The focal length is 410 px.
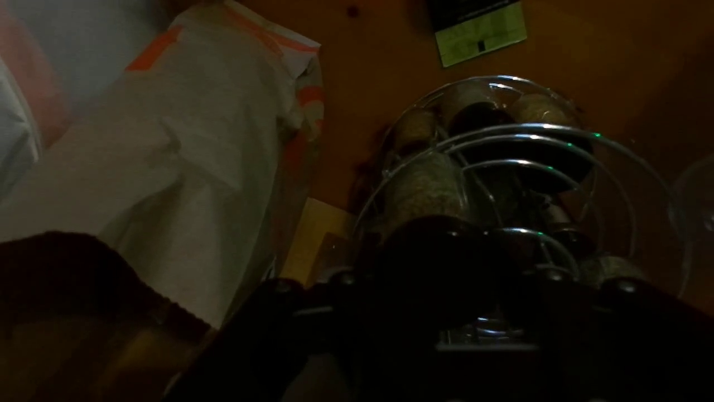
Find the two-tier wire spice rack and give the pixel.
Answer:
(558,132)

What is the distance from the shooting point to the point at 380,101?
1.173ft

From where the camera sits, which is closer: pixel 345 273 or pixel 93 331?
pixel 345 273

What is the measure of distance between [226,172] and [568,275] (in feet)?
0.398

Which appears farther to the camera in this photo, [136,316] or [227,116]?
[136,316]

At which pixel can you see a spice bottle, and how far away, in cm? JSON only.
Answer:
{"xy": [427, 187], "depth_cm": 18.6}

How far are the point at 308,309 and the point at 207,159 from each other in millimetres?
70

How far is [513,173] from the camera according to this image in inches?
9.06

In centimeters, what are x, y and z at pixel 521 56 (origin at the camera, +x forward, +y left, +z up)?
(32.8, -13.0, 11.7)

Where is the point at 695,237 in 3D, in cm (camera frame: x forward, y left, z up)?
(35.4, -29.0, -3.0)

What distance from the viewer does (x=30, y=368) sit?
180 mm

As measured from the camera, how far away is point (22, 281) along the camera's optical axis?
0.168 metres

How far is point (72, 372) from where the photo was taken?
215 mm

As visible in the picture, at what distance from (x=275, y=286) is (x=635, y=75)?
342mm

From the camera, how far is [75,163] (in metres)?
0.127

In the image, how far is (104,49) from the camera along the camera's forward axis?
0.260m

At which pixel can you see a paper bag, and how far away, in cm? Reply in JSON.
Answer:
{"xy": [184, 146], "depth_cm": 14.6}

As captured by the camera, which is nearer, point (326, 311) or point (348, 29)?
point (326, 311)

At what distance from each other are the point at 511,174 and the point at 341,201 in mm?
209

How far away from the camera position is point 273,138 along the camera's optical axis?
20.2 centimetres
